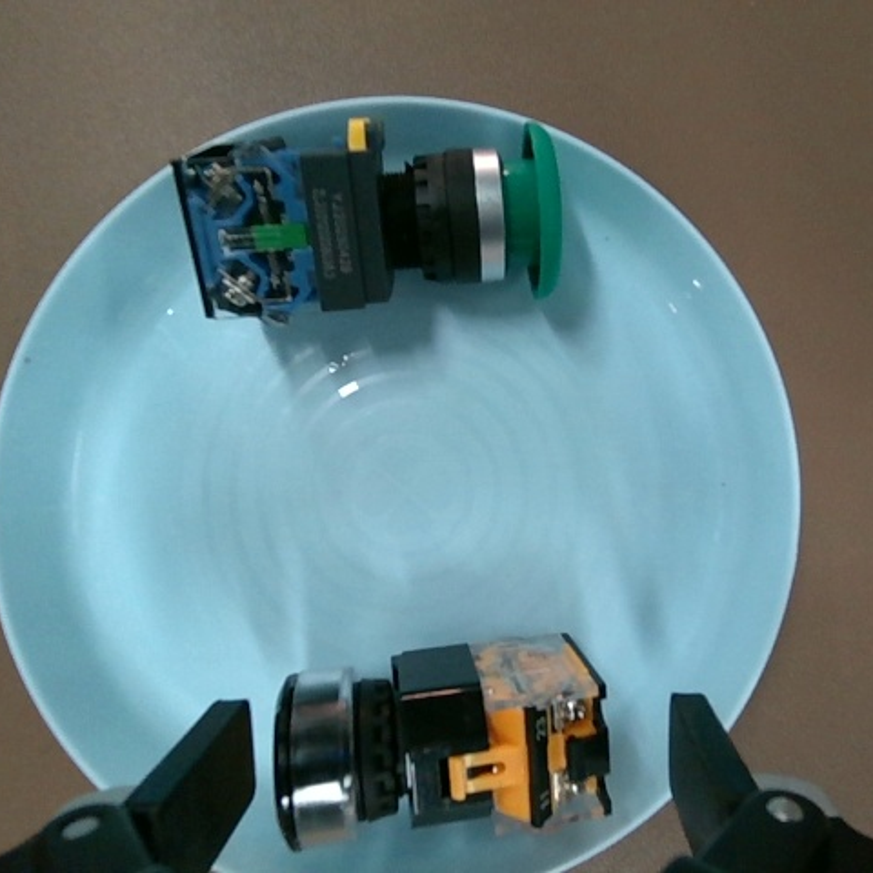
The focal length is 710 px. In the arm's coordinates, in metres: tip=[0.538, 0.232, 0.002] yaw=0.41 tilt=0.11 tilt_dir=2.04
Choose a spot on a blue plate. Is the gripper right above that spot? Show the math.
Blue plate: at (235, 504)
Going straight down, the gripper lands at: (465, 710)
Offset right in the image ≈ -0.058 m
Offset up in the image ≈ 0.048 m
Image right, in the arm's axes = (cos(yaw), sin(yaw)) = (cos(0.41), sin(0.41)) = (0.917, 0.399)
Image up, in the arm's axes = (-sin(yaw), cos(yaw)) = (-0.399, 0.917)
Move = offset right × image right + offset up × image up = -0.058 × (0.917, 0.399) + 0.048 × (-0.399, 0.917) = (-0.072, 0.021) m
Target = tip + move = (0.538, 0.232) + (-0.072, 0.021) = (0.466, 0.253) m
Distance to move = √((-0.072)² + 0.021²) = 0.075 m
Lined up (within 0.02 m)? 0.075 ≥ 0.02, so no
